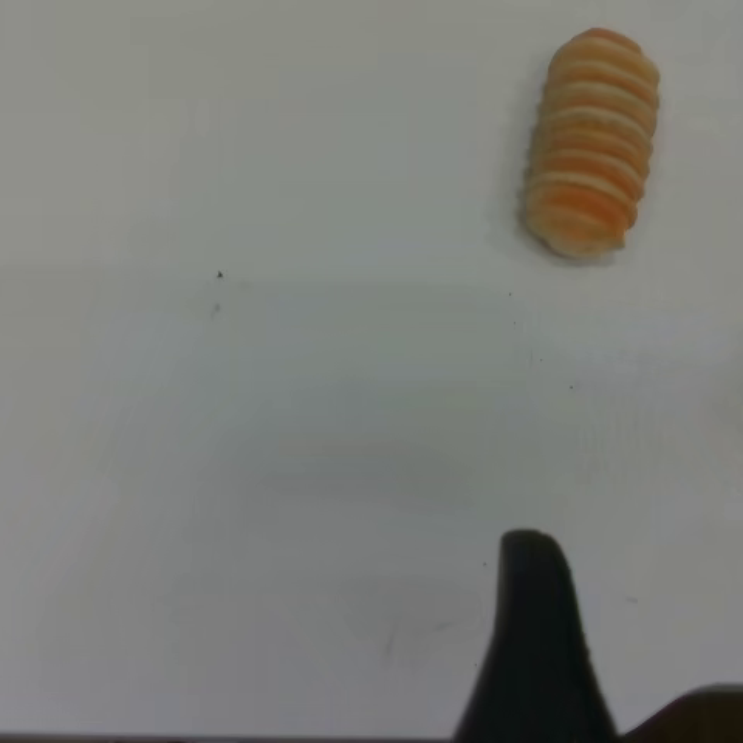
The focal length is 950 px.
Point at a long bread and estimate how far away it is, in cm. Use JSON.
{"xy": [593, 143], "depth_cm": 49.6}
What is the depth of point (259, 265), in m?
0.501
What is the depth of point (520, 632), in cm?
10.0
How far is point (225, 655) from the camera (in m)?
0.411
